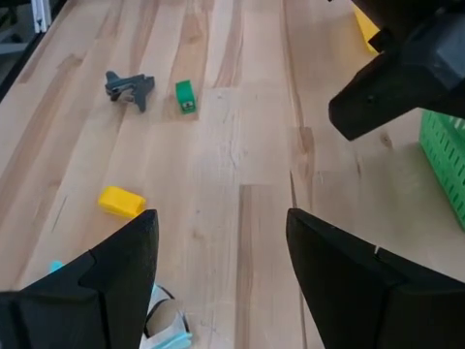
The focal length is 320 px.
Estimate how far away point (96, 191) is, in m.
0.299
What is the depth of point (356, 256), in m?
0.074
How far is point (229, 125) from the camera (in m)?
0.317
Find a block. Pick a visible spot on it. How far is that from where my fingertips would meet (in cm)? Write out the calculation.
Where the fingertips would meet: pixel (229, 226), depth: about 10.9 cm
Block: pixel (120, 203), depth: about 26.5 cm
Ahead = object depth - fingertip depth = 26.5 - 10.9 = 15.6 cm
Right of the fingertips: about -7.6 cm
Down from the fingertips: about 0.7 cm
Distance = sqrt(ahead^2 + right^2 + down^2) = sqrt(15.6^2 + (-7.6)^2 + 0.7^2) = 17.4 cm
